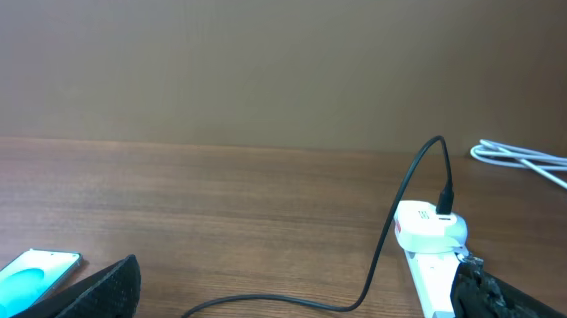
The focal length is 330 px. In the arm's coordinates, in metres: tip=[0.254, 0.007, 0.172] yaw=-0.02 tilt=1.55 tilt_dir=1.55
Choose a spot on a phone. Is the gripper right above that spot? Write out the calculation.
Phone: pixel (38, 270)
Spot straight below the gripper: below the image
Offset right in the image ~ -0.260 m
Offset up in the image ~ 0.174 m
Image right, in the arm's axes = (cos(yaw), sin(yaw)) = (cos(-0.02), sin(-0.02)) = (1.000, -0.020)
Image up, in the arm's axes = (-sin(yaw), cos(yaw)) = (0.020, 1.000)
Move = offset right * image right + offset up * image up = -0.260 * (1.000, -0.020) + 0.174 * (0.020, 1.000) = (-0.257, 0.179) m
Target = tip + move = (0.254, 0.007) + (-0.257, 0.179) = (-0.003, 0.186) m
Distance to move = sqrt((-0.257)**2 + 0.179**2) = 0.313 m
Lined up (within 0.02 m)? 0.313 >= 0.02, so no
